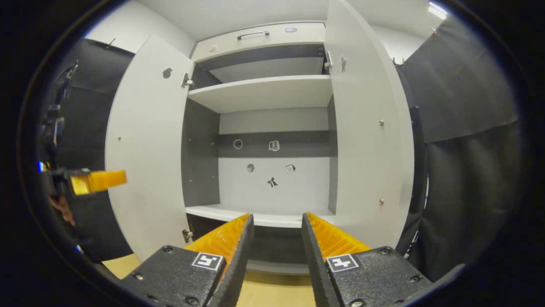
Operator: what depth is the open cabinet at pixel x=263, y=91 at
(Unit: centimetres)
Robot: 50.6 centimetres
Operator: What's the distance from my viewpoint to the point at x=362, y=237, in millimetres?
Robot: 191 millimetres
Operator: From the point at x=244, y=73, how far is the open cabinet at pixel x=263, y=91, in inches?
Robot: 8.7 inches
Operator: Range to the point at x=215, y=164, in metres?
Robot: 0.753 metres
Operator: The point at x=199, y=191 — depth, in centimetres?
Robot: 62.4 centimetres
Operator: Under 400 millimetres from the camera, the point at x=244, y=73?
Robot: no
